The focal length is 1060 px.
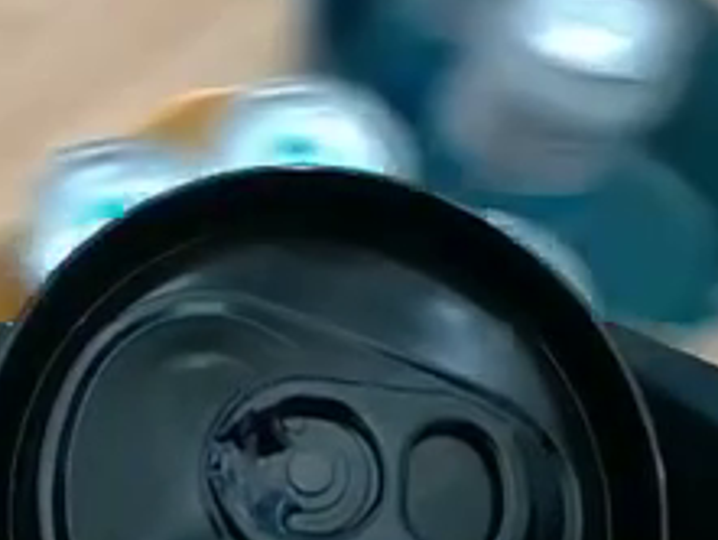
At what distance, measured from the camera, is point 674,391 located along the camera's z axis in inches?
3.64

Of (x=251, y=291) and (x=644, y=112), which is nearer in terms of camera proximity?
(x=251, y=291)

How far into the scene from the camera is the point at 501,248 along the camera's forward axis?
93 millimetres

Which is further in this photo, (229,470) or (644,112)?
(644,112)

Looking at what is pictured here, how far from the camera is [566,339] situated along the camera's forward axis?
92mm

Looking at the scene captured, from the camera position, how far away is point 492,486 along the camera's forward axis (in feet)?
0.28

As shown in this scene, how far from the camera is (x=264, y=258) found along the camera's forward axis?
3.65 inches

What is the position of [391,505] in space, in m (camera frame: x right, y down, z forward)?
(0.002, 0.018, 0.084)

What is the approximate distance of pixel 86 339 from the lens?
0.09 meters

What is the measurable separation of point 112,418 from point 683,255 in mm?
419

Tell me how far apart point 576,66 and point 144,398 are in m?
0.28

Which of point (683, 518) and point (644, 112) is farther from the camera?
point (644, 112)

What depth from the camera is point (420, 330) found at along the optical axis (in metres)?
0.09

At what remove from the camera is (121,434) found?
0.277 ft

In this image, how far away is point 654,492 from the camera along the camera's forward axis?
0.09 m

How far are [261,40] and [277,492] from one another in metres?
0.41

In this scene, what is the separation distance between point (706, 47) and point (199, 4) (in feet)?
0.70

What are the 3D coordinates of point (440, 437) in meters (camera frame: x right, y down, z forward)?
(0.006, 0.013, 0.087)

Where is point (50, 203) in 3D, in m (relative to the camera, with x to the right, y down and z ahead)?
(-0.077, -0.016, 0.255)

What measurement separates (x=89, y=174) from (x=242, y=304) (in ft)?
0.60

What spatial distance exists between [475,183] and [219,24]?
152 millimetres
